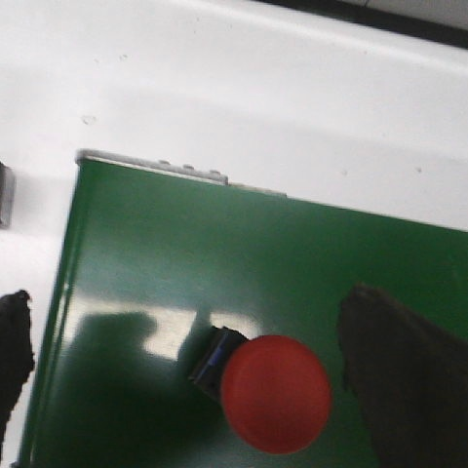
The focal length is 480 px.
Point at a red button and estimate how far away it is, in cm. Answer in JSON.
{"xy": [276, 390], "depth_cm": 16.0}
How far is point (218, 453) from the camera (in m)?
0.22
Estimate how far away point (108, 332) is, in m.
0.23
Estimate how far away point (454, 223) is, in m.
0.34
